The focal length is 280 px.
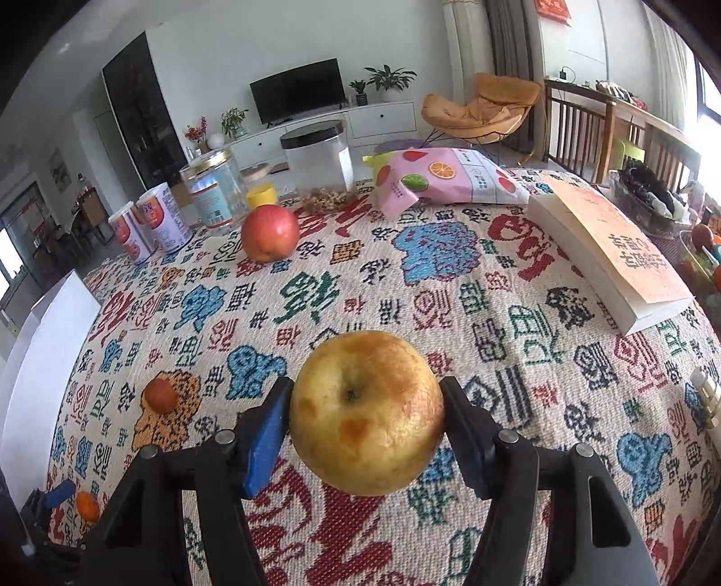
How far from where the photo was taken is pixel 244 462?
6.4 cm

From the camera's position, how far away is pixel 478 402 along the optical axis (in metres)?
0.159

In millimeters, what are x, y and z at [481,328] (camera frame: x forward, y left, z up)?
(197, -88, -14)

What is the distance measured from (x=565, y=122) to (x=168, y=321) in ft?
7.603

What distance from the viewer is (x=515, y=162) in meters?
1.614

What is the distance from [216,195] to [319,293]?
253 mm

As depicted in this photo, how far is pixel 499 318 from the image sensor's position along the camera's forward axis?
0.194 m

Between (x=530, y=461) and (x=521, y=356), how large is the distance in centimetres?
13.1

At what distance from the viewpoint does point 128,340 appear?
26.9 centimetres

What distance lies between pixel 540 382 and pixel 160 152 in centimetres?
365.3

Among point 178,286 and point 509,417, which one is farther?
point 178,286

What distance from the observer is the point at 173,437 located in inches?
6.83

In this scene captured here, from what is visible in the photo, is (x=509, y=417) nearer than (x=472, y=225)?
Yes

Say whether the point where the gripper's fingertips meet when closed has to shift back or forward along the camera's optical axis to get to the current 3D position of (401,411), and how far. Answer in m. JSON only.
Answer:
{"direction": "back", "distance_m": 0.044}

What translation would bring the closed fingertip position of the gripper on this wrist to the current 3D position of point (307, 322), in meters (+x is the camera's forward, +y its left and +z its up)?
(0.104, 0.050, 0.026)

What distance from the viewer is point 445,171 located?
0.297 m

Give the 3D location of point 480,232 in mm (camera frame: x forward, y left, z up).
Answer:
(274, -124, 84)

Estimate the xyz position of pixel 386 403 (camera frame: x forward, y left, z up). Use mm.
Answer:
(86, -7, -30)

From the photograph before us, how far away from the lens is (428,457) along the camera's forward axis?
0.088m

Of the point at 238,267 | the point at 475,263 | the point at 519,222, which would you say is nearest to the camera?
the point at 475,263

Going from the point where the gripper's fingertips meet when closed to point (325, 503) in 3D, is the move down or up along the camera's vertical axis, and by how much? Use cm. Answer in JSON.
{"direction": "down", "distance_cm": 7.8}

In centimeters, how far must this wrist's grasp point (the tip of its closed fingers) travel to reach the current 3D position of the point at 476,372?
8.7

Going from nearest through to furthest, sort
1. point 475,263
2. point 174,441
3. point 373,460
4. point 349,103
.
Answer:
point 373,460 < point 174,441 < point 475,263 < point 349,103

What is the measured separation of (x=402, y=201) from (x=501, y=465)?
0.291 metres

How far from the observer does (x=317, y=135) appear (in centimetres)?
28.6

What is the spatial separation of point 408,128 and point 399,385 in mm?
2702
